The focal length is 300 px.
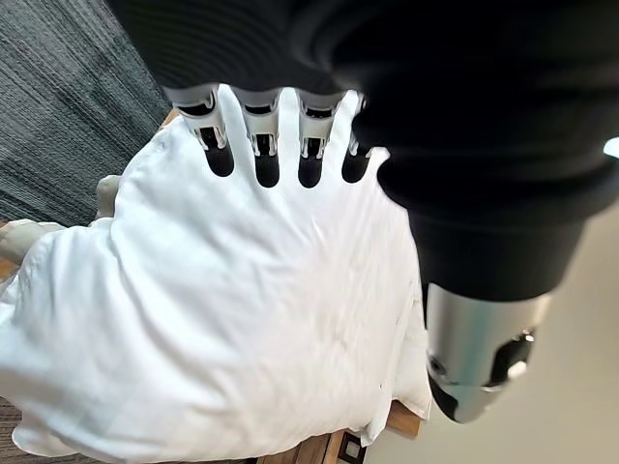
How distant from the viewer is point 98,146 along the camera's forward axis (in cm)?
66.0

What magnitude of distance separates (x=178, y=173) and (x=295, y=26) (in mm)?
302

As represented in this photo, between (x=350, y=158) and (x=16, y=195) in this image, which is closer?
(x=350, y=158)

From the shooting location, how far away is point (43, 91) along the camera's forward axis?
0.557 m

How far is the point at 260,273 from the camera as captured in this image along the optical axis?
0.270 m

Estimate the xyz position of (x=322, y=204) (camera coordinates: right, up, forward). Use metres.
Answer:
(0.006, 0.046, 0.308)

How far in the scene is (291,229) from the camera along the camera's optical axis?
0.287 m

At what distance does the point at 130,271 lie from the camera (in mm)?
253

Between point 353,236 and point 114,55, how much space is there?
2.239 feet

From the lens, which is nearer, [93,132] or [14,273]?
[14,273]

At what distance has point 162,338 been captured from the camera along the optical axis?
9.42 inches

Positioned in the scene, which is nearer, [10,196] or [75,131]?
[10,196]

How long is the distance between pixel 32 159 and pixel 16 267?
38.8 cm

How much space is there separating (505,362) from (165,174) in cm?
34.1

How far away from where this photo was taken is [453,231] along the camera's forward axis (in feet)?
0.201

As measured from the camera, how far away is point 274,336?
270 millimetres

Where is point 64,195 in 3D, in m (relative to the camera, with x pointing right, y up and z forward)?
(-0.524, 0.112, 0.631)

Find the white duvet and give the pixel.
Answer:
[243, 330]
